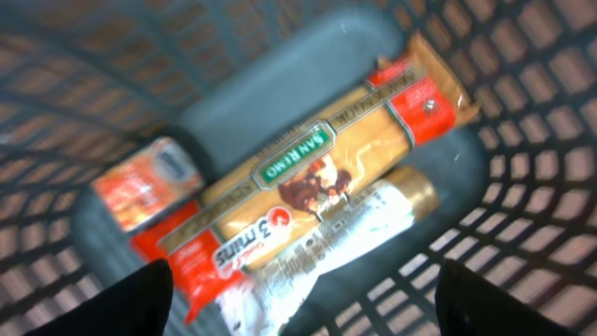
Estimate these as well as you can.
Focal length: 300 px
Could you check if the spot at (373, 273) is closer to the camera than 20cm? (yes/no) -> No.
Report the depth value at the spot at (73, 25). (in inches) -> 5.1in.
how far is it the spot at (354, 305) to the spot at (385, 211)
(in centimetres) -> 9.4cm.
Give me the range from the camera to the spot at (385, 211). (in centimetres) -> 24.6cm.
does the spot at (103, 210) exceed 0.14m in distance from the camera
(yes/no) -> Yes.
